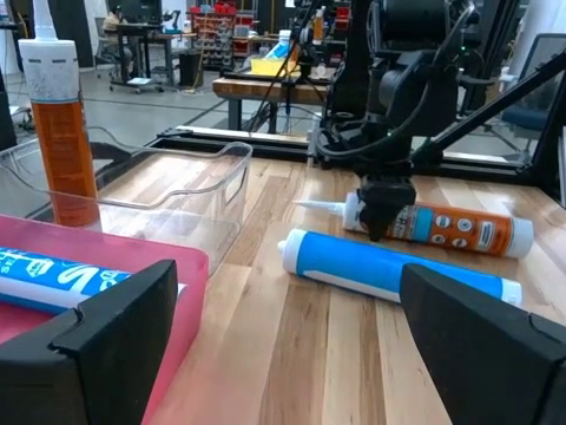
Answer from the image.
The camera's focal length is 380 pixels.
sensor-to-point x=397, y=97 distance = 356 mm
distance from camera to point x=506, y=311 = 78 mm
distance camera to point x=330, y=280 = 398 mm
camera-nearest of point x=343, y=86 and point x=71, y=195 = point x=71, y=195
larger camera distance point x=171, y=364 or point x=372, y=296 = point x=372, y=296
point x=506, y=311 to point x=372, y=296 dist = 330 mm
